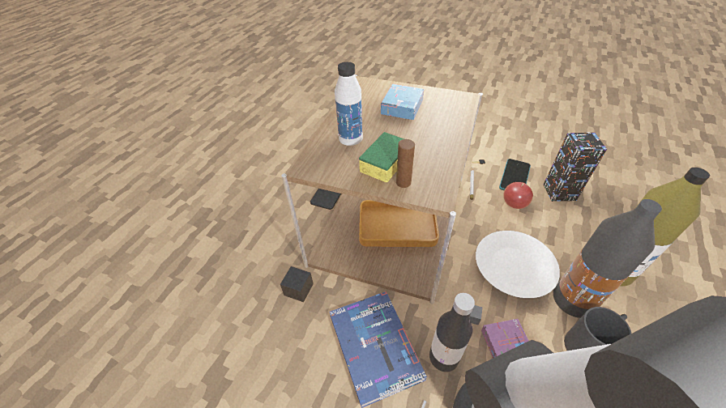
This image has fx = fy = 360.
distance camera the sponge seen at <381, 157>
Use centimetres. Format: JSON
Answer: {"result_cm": 64.5}
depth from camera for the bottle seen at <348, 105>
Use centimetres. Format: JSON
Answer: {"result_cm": 66.0}
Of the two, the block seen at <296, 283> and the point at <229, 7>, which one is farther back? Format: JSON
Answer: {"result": "point at <229, 7>"}
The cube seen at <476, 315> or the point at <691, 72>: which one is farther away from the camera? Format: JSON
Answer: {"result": "point at <691, 72>"}
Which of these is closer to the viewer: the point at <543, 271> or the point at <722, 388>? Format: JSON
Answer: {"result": "point at <722, 388>"}
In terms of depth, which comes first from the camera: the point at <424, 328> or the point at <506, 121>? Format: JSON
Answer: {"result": "point at <424, 328>"}
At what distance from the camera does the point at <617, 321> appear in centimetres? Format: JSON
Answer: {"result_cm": 69.0}
